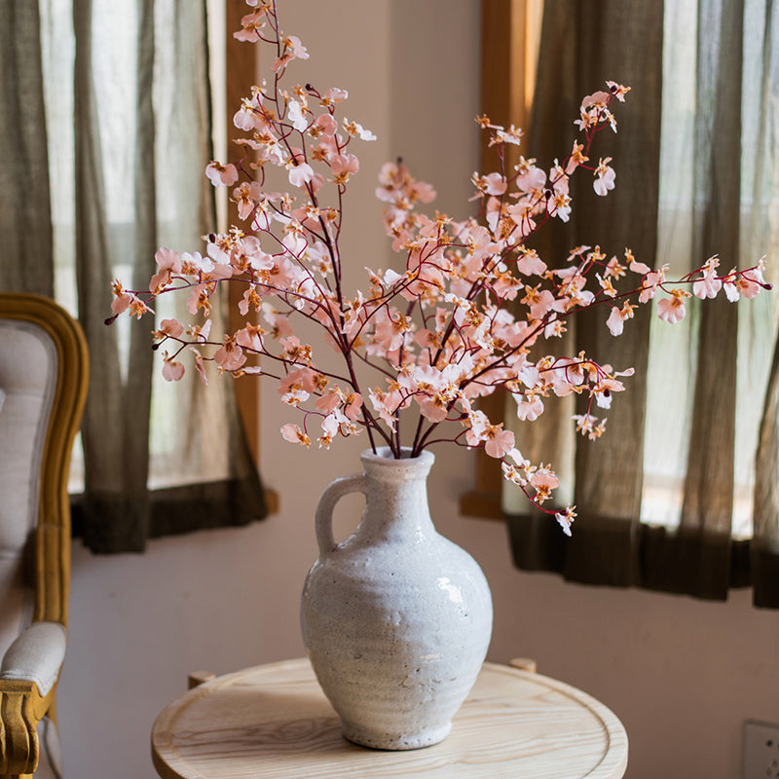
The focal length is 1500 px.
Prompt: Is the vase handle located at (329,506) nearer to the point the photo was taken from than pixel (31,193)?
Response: Yes.

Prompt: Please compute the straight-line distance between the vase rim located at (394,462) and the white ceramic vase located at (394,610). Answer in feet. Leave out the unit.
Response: 0.5

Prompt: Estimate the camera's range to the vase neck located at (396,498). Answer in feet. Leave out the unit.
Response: 5.1

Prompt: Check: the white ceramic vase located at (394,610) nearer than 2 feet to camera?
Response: No.

